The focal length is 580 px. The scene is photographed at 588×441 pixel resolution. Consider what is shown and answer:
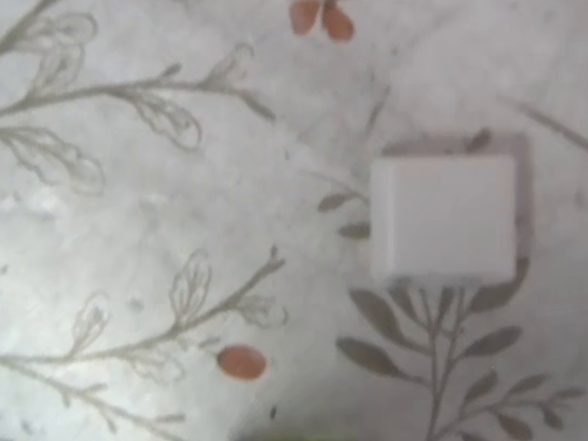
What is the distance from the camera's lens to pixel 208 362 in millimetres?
99

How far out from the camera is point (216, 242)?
3.73 inches

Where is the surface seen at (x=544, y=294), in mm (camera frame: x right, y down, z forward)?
(40, 11, 94)

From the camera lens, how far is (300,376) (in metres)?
0.10

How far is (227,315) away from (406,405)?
0.108ft

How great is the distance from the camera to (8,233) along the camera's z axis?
0.10 meters

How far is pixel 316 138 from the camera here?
0.09 meters

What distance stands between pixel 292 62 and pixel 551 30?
1.56 inches

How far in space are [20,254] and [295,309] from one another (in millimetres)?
46

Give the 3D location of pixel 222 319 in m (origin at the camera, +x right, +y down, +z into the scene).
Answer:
(-0.012, 0.015, 0.097)

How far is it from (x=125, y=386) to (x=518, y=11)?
8.5cm

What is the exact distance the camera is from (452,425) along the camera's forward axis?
9.9cm

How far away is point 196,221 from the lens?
9.4 centimetres

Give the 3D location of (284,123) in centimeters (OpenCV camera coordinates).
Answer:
(-0.1, -1.5, 9.0)

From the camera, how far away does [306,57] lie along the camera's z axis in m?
0.09

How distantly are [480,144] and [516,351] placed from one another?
0.03 m

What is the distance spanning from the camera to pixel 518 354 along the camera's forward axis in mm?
96
